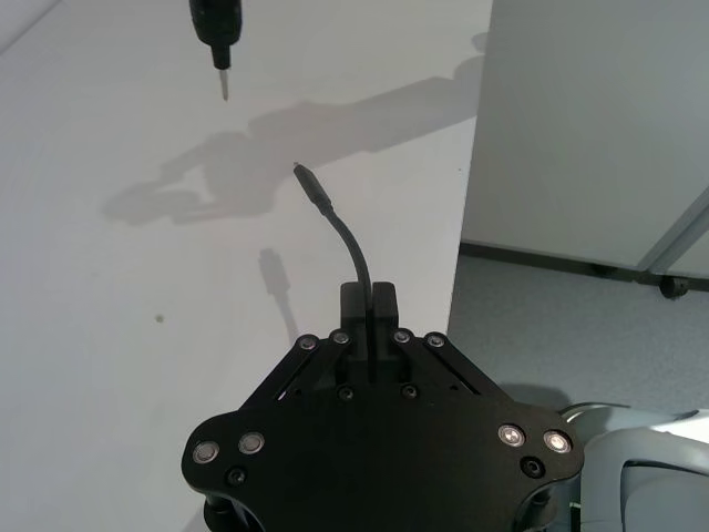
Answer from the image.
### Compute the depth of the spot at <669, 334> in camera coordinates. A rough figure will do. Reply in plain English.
The estimated depth of the spot at <669, 334> from the camera is 1314 millimeters.

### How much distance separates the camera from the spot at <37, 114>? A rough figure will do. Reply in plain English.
The scene depth at the spot at <37, 114> is 431 millimeters.

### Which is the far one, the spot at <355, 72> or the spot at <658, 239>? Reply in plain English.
When the spot at <355, 72> and the spot at <658, 239> are compared by camera distance, the farther is the spot at <658, 239>.

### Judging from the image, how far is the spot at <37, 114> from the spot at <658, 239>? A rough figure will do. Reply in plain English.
distance from the spot at <37, 114> to the spot at <658, 239> is roughly 1441 millimeters

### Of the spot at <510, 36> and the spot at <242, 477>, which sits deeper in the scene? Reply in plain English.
Of the pair the spot at <510, 36> and the spot at <242, 477>, the one farther out is the spot at <510, 36>.

